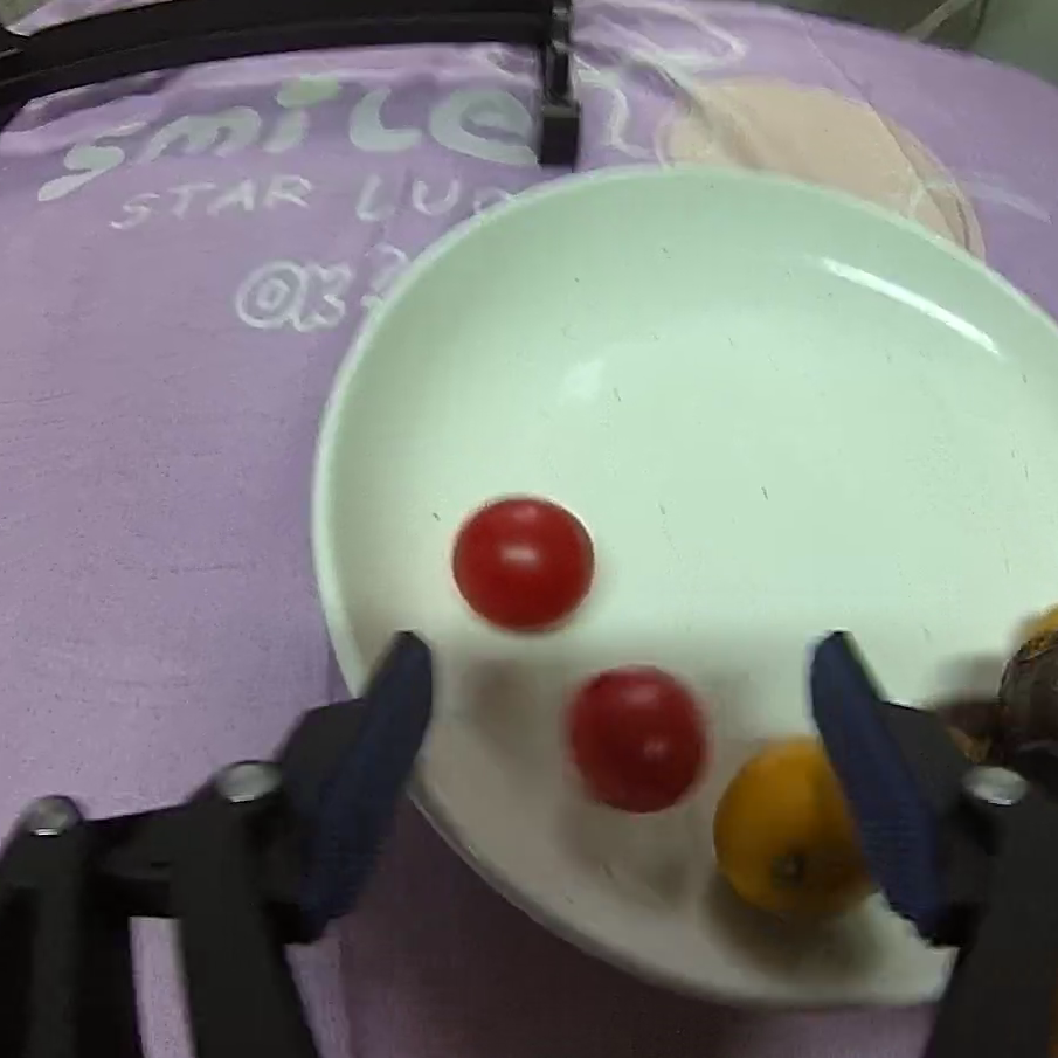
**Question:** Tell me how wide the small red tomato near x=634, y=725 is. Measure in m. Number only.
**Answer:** 0.026

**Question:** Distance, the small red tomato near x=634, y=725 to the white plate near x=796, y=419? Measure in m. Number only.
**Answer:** 0.119

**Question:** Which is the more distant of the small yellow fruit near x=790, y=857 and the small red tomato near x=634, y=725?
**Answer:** small red tomato

